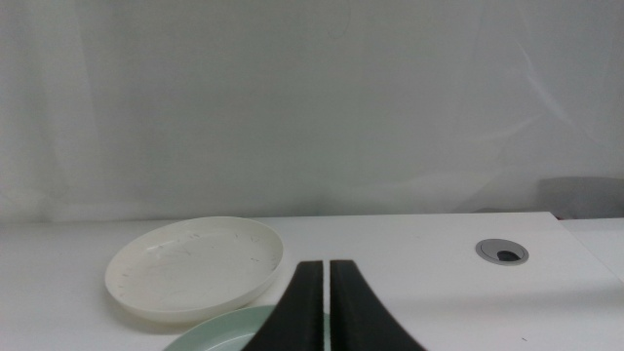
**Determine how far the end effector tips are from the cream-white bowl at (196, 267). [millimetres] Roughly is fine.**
The gap is 394 millimeters.

